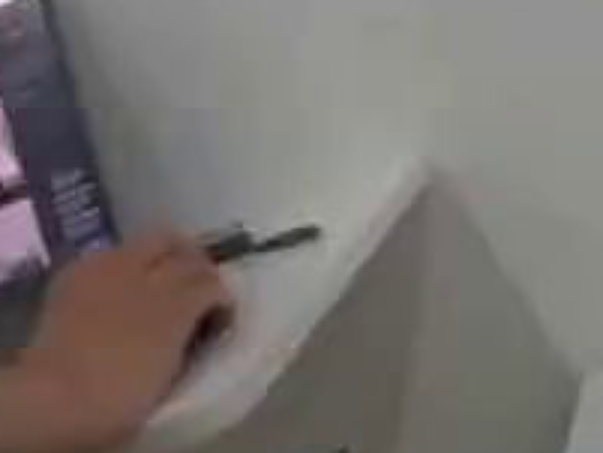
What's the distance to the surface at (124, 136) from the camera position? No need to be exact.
87 centimeters.
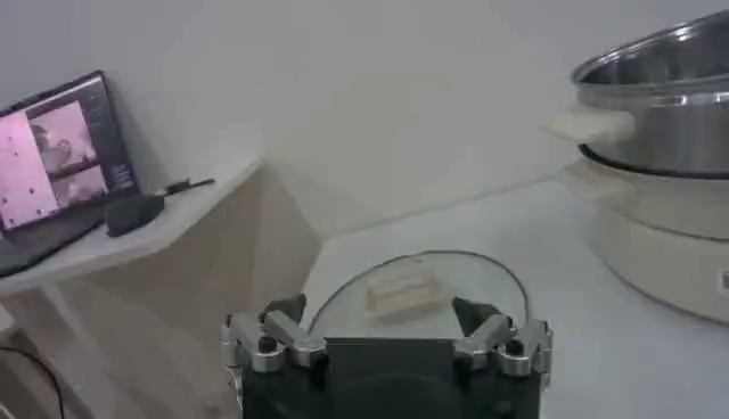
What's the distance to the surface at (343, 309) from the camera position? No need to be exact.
54 centimeters.
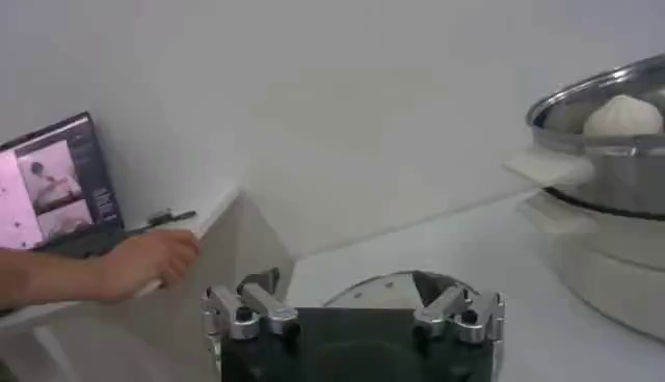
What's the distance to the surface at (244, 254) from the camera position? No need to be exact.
79 centimeters.
